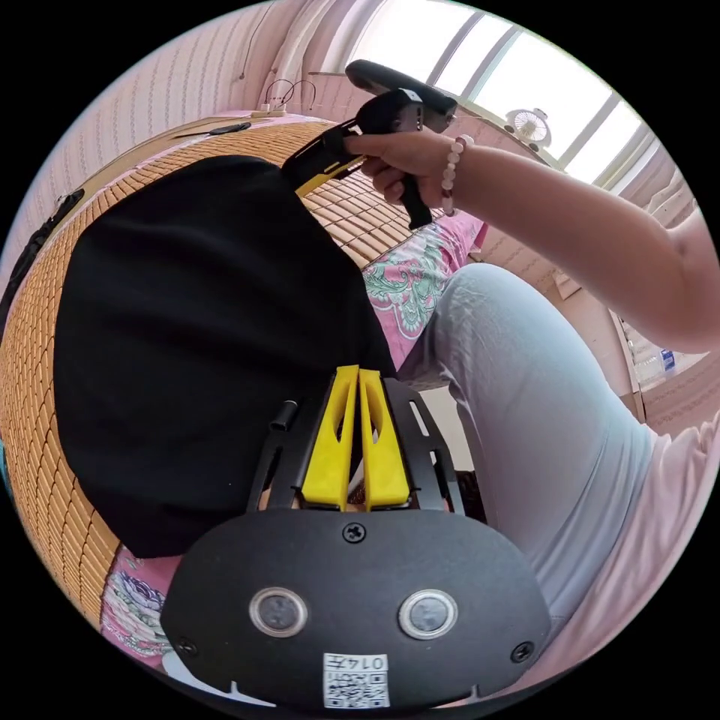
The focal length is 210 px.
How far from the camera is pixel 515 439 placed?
17.4cm

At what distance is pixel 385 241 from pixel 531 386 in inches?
10.89

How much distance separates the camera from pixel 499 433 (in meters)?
0.194

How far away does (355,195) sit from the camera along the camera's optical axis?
0.326m

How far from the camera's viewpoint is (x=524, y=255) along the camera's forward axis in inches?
48.69

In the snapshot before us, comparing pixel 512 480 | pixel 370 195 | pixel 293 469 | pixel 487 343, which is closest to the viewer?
pixel 293 469

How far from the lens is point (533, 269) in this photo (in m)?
1.276

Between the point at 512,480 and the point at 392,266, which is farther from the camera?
the point at 392,266

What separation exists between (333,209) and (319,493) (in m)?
0.376

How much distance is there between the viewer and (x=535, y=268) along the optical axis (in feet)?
4.133

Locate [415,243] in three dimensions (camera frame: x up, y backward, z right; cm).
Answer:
(20.7, -31.3, 8.9)

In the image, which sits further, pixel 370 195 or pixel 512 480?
pixel 370 195

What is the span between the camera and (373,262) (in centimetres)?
26.3

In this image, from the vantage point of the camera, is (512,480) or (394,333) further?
(394,333)

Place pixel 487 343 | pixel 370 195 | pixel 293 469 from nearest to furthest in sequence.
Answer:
pixel 293 469 → pixel 487 343 → pixel 370 195

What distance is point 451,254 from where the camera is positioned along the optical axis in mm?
354

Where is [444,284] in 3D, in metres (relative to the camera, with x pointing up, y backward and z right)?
(0.139, -0.326, 0.139)

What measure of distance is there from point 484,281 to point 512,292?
1.87 inches

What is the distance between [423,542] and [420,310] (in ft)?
0.932

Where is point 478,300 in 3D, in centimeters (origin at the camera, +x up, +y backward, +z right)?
(9.3, -26.4, 16.4)

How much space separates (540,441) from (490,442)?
0.204 feet

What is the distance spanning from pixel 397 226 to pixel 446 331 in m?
0.201

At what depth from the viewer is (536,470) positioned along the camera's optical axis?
0.142 metres
